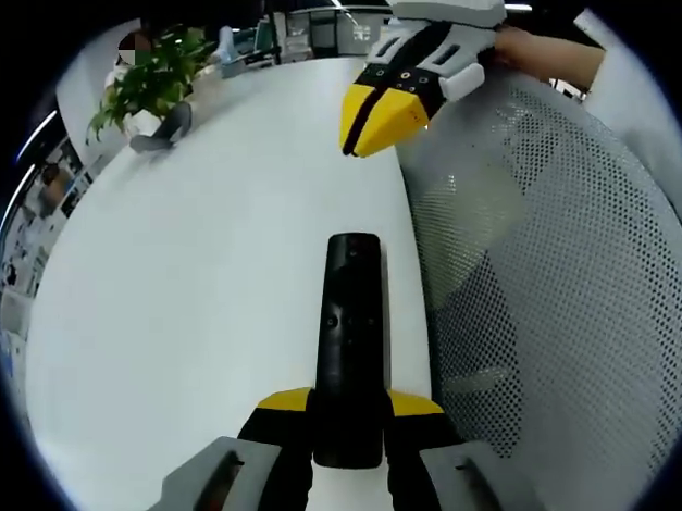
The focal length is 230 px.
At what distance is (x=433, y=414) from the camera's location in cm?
6.8

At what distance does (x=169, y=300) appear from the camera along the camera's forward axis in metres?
0.158

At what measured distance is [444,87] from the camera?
90 millimetres

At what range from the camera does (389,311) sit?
14.5 cm

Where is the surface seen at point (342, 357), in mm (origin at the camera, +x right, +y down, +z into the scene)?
(0, 50, 107)

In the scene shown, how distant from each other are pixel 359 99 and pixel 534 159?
12.8 centimetres

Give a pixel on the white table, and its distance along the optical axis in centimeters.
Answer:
(199, 279), 16.8 centimeters

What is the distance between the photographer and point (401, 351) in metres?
0.129

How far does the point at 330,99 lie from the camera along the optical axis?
1.293 ft

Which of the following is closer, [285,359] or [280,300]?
[285,359]

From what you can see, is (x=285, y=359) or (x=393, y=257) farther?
(x=393, y=257)

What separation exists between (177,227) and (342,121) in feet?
0.677

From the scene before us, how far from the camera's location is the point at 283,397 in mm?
85

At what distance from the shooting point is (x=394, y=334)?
5.36 inches

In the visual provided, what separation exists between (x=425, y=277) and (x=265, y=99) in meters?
0.553

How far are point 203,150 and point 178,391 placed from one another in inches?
14.24

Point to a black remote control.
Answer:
[351, 333]

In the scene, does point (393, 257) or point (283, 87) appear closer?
point (393, 257)

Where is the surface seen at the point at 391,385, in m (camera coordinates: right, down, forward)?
(0.029, 0.076, 0.118)

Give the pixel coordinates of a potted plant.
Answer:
(149, 83)
